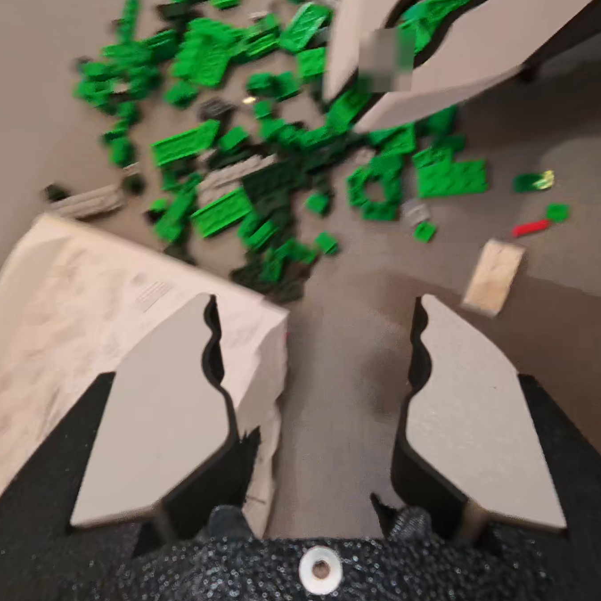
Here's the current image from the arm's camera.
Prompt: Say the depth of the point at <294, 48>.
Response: Roughly 21.9 centimeters.

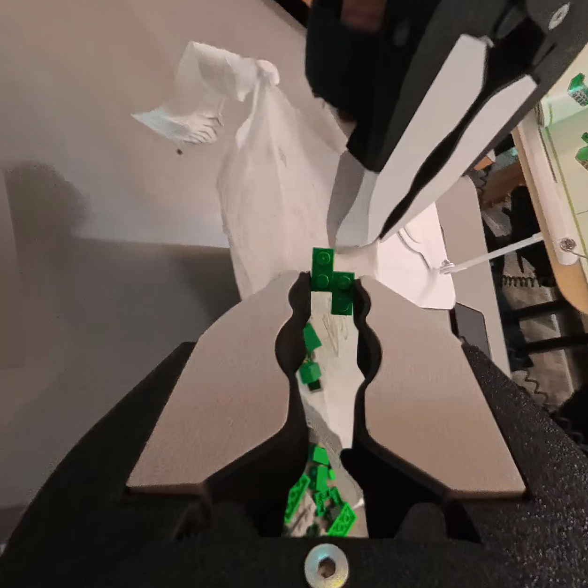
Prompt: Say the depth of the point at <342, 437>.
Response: Roughly 14.8 centimeters.

